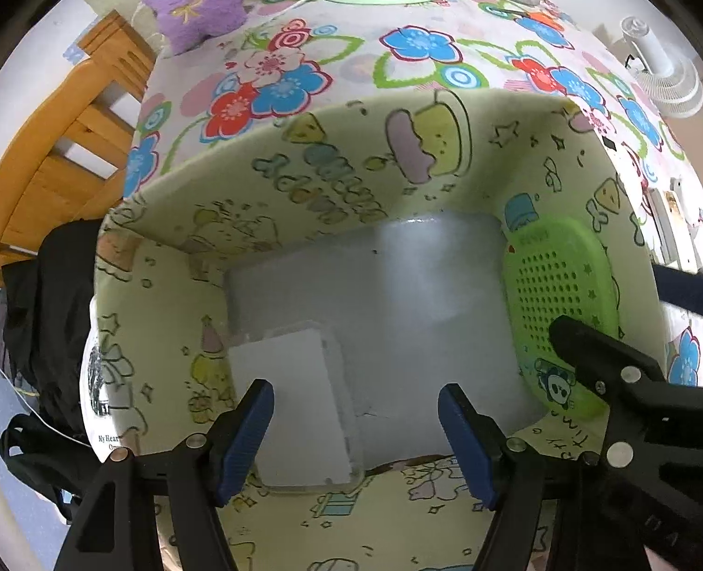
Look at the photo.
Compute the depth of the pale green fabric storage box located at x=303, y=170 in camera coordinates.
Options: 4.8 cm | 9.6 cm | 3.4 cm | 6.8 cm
9.6 cm
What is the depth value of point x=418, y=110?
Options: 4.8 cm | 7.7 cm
7.7 cm
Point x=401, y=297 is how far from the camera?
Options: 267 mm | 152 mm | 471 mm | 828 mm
152 mm
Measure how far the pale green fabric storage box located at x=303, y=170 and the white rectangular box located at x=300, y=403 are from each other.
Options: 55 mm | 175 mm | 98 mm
98 mm
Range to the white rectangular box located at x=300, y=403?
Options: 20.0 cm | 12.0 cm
12.0 cm
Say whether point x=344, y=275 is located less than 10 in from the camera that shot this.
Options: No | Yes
Yes
